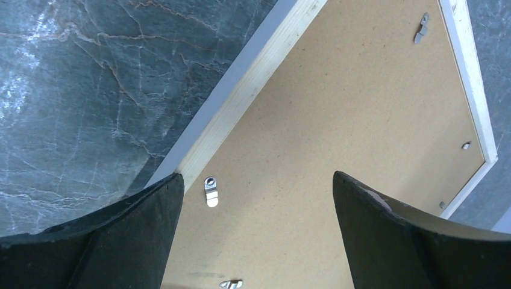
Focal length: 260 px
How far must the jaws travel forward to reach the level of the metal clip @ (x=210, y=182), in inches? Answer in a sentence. Counting only the direction the gripper points, the metal clip @ (x=210, y=182) is ahead of the jaw tips by 0.5 inches.
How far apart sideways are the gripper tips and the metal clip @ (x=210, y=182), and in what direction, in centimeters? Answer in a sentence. Taken left-right from the claw, the metal clip @ (x=210, y=182) is located 3.2 centimeters left.
